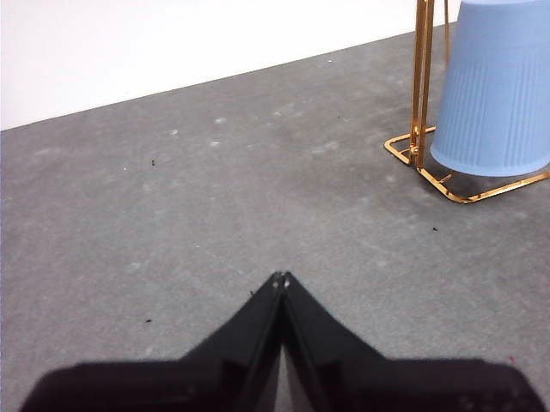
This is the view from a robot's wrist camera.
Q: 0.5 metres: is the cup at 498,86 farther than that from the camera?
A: Nope.
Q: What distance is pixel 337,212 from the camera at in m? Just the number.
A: 0.342
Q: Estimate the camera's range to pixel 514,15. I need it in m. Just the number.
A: 0.223
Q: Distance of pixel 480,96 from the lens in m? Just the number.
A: 0.254
